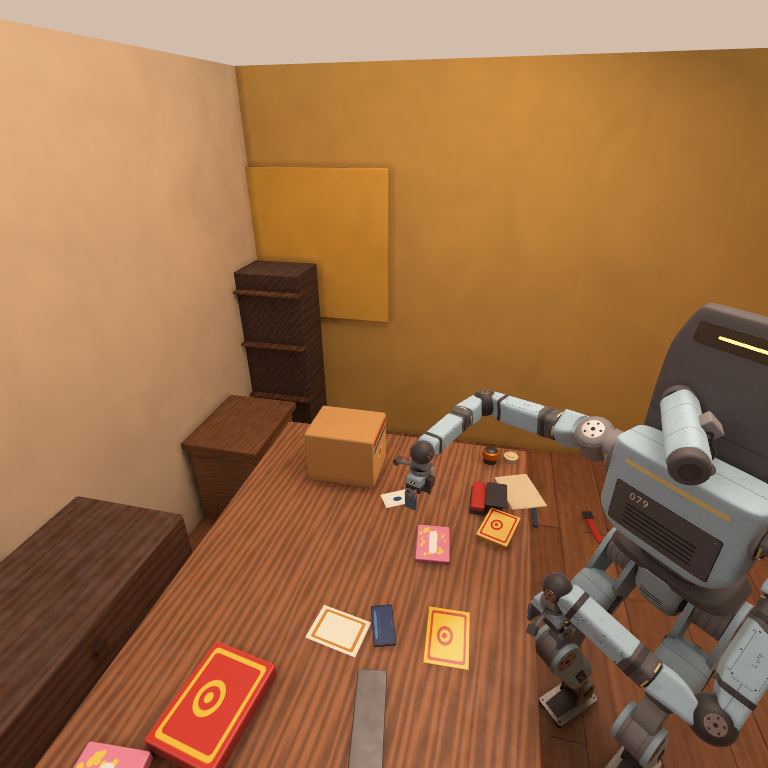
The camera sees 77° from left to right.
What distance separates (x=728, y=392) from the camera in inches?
49.30

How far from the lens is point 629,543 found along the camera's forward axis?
157.3 cm

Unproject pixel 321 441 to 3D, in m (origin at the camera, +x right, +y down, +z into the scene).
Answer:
(-0.278, 0.256, 2.130)

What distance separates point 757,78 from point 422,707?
315.4 centimetres

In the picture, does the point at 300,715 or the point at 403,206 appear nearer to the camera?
the point at 300,715

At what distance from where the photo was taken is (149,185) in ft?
7.499

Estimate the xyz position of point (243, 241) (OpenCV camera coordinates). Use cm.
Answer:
(-93.4, -94.7, 318.3)

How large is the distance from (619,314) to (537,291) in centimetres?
53.2

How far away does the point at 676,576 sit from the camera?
145.2 centimetres

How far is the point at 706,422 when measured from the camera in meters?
1.166

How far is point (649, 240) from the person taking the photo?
9.220 feet

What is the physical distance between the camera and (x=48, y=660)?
1373 millimetres

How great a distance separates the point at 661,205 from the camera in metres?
2.714

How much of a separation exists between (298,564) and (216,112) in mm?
2507

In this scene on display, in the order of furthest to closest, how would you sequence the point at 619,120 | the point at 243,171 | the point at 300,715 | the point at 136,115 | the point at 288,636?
the point at 243,171, the point at 619,120, the point at 136,115, the point at 288,636, the point at 300,715

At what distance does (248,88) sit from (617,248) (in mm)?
2433

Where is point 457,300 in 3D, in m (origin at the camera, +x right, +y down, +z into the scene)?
(0.498, -0.565, 3.242)

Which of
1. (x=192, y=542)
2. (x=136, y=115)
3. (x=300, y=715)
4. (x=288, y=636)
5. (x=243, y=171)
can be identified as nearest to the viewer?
(x=300, y=715)

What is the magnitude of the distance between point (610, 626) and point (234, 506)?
1.526 metres

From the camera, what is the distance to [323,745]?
129.5cm

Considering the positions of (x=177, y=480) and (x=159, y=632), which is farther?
(x=177, y=480)

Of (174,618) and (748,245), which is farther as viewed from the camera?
(748,245)

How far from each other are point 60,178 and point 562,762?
2972mm
